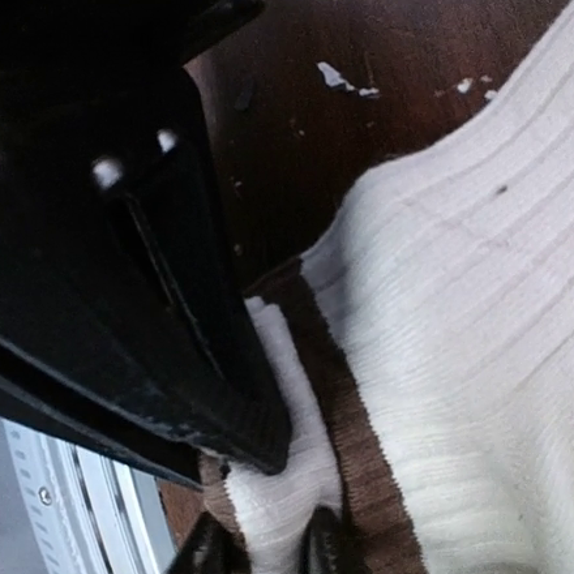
Q1. Please say if the cream ribbed fabric sock @ x=487, y=279 is on the left or right of the tool.
A1. The cream ribbed fabric sock @ x=487, y=279? right.

Q2. Looking at this wrist-camera photo, should the end effector go up or down to be pointed right at the cream ribbed fabric sock @ x=487, y=279?
A2. Up, in its own frame.

